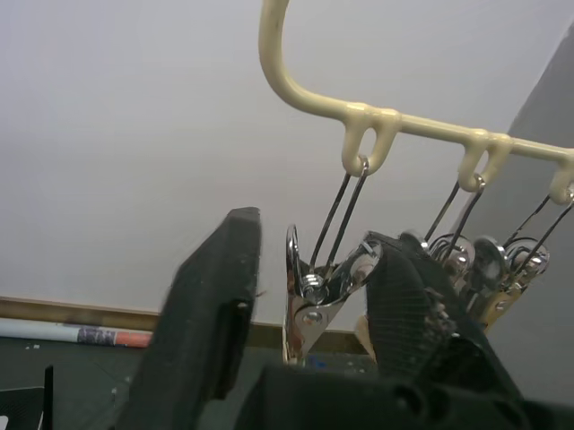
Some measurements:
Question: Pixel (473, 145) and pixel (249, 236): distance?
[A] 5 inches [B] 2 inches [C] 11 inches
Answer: A

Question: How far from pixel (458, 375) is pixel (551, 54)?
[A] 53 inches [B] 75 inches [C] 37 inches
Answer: C

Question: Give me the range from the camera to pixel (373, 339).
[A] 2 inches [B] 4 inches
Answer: B

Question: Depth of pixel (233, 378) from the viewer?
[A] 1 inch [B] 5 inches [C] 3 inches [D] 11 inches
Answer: C

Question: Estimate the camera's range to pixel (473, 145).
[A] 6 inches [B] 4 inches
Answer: A

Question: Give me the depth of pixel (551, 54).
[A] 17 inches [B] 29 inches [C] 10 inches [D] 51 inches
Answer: B

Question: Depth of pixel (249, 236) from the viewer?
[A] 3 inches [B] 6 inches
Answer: A

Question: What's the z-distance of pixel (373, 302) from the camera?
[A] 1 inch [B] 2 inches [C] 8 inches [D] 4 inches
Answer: D

